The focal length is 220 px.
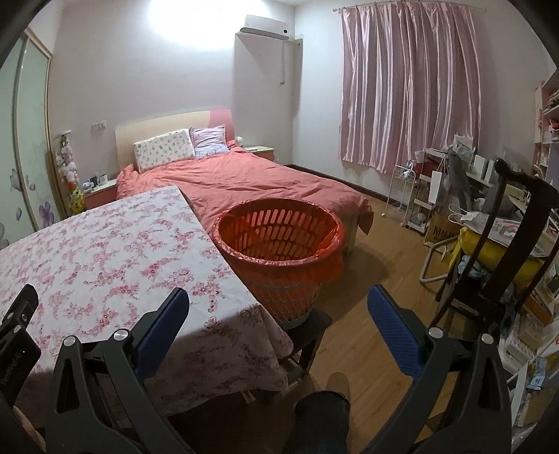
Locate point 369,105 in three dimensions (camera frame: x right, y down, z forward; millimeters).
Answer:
(1057, -1436, 2097)

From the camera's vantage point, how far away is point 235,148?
2.414 metres

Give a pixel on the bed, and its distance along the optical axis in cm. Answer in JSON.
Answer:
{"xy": [245, 178], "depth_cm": 154.9}

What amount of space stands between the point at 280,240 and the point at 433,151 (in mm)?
1756

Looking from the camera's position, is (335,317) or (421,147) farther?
(421,147)

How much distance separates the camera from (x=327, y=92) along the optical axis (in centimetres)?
251.6

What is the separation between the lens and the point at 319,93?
2.621 metres

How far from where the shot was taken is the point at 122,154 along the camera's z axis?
5.847 feet

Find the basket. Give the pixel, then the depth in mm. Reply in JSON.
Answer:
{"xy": [280, 244], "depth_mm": 610}

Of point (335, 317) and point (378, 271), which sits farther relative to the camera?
point (378, 271)

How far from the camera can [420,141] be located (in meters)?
1.767

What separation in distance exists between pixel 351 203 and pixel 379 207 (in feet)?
4.033

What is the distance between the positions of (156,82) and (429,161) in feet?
9.680

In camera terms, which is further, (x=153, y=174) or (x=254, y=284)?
(x=153, y=174)

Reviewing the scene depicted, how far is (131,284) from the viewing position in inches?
10.38

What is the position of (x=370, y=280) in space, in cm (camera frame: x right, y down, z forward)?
(57.8, 34.6, 126.3)

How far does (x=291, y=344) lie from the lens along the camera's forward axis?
0.331 metres

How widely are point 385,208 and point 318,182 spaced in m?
1.116

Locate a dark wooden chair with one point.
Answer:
(517,238)

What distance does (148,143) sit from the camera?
72.99 inches

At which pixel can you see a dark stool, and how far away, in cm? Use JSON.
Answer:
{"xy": [307, 323], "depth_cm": 52.5}
